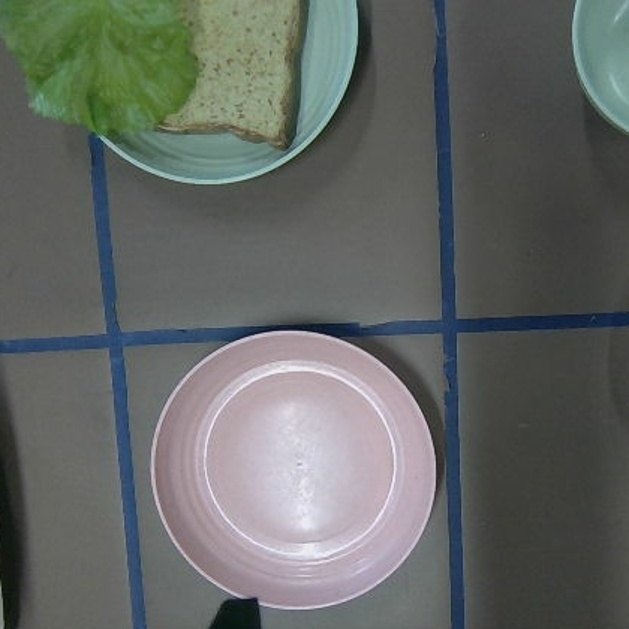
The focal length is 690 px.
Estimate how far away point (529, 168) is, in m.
0.480
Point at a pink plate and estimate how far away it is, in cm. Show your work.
Location: (295, 465)
Endpoints: (152, 469), (435, 469)
Size in the image = 435 - 152 = 283 px
Physical size ≈ 20.6 cm
Depth = focal length · physical size / size in the image = 690 · 20.6 / 283 = 50.2 cm
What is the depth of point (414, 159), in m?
0.481
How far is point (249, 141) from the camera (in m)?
0.465
